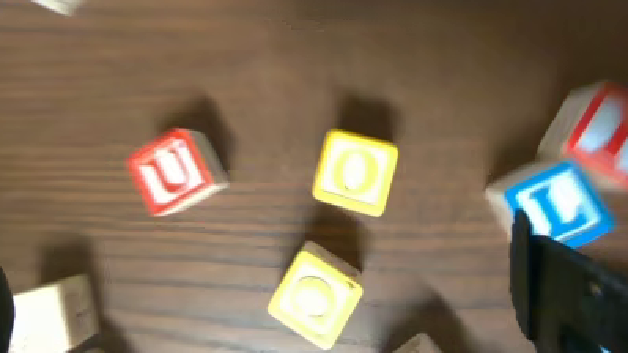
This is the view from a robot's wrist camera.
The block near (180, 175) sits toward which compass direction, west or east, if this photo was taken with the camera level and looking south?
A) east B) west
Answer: A)
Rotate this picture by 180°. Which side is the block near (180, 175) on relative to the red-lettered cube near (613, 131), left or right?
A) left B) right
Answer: B)
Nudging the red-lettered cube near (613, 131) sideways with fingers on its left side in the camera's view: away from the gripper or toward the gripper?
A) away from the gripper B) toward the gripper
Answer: A)
